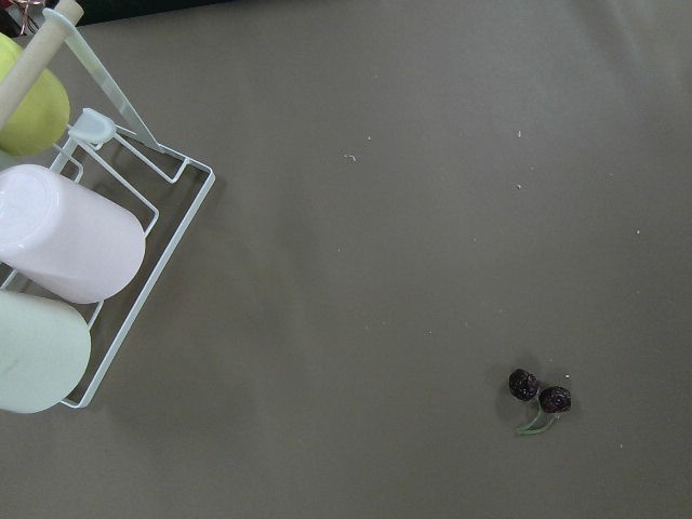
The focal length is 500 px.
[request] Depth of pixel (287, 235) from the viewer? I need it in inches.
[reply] Roughly 17.9 inches
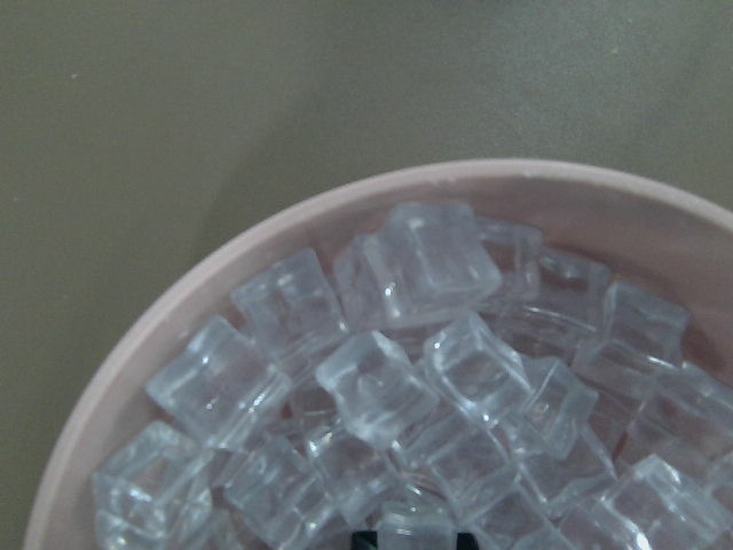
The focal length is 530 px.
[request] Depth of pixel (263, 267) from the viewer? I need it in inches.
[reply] Roughly 4.7 inches
